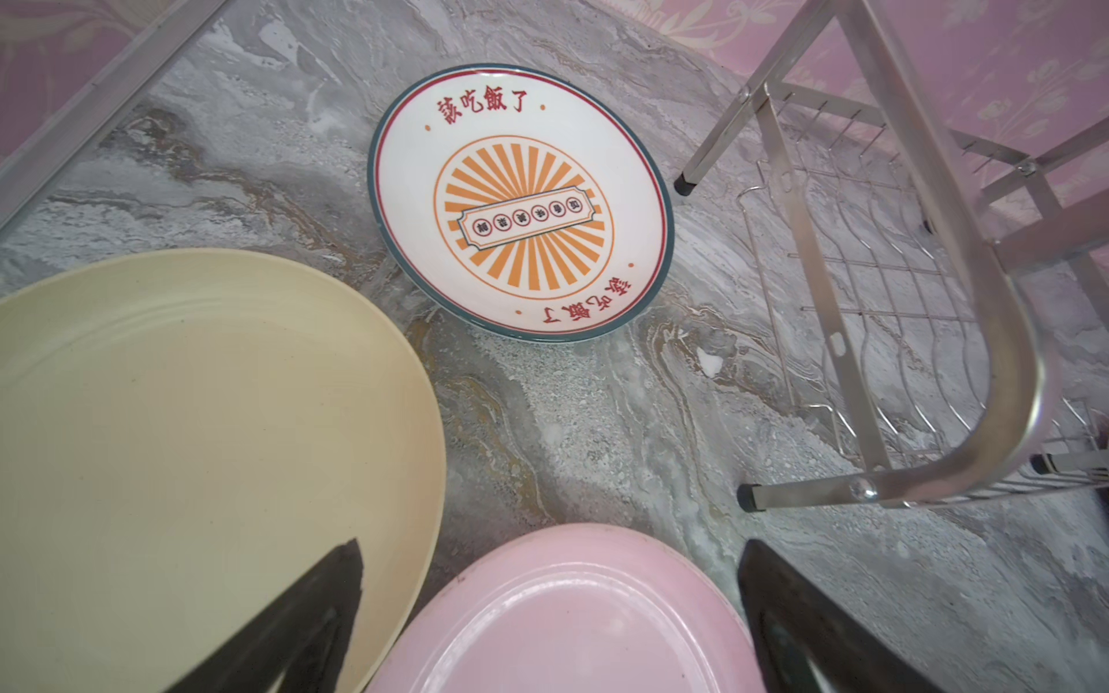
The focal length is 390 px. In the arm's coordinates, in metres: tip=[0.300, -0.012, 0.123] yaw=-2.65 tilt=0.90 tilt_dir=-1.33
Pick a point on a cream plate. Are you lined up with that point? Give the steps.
Cream plate: pixel (179, 432)
Spot straight below the gripper: (484, 535)
Gap right in the picture ≈ -0.134 m
Gap up in the picture ≈ 0.041 m
Picture right, in the arm's axes = (cos(yaw), sin(yaw)) = (cos(-2.65), sin(-2.65)) = (-0.882, -0.472)
Picture up, in the arm's axes = (-sin(yaw), cos(yaw)) = (0.472, -0.882)
Move = gap right · picture right + gap up · picture up = -0.134 · (-0.882, -0.472) + 0.041 · (0.472, -0.882) = (0.138, 0.027) m
Target = tip + move = (0.300, -0.012) + (0.138, 0.027) = (0.438, 0.015) m
Length of the move = √(0.138² + 0.027²) = 0.141 m
Lined up (within 0.02 m)? 0.141 ≥ 0.02, so no
